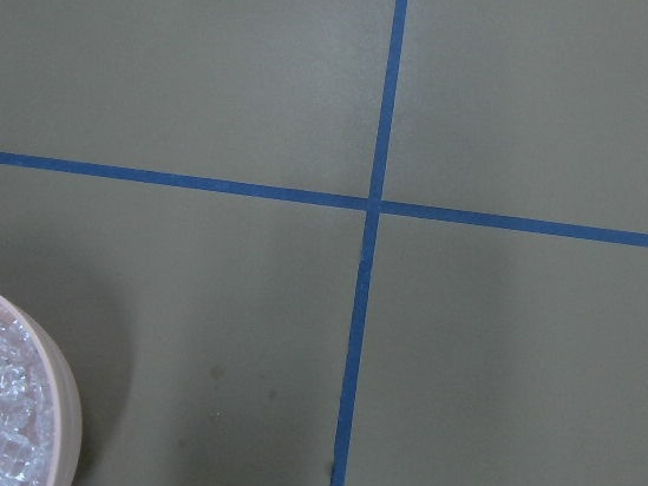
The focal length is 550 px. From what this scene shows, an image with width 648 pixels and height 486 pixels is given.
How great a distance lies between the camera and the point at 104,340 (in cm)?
40.6

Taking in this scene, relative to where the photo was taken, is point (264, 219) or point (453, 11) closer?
point (264, 219)

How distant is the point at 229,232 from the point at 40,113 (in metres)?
0.195

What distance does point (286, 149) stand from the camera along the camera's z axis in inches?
17.29

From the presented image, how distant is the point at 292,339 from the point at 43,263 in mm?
202

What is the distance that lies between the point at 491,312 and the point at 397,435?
112 millimetres

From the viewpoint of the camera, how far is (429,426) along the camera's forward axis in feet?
1.261

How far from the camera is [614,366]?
0.391m

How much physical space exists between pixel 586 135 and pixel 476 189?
0.101 m

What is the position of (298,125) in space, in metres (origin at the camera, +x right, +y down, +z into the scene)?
(-0.021, -0.096, 0.444)

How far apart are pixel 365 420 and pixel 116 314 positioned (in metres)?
0.199

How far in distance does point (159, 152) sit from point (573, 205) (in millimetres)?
329

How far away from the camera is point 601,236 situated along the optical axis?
1.356ft

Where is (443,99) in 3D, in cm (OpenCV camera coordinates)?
(9.8, -11.8, 44.5)

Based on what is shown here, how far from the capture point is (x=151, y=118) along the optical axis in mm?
450

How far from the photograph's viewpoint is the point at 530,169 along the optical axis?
42.8 centimetres

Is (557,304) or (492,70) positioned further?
(492,70)

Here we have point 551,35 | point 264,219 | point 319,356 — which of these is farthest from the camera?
point 551,35

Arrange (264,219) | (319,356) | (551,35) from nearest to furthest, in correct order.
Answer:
(319,356), (264,219), (551,35)

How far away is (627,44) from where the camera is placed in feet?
1.487

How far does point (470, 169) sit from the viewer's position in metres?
0.430

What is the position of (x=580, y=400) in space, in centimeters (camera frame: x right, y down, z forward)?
(17.9, 11.0, 38.6)
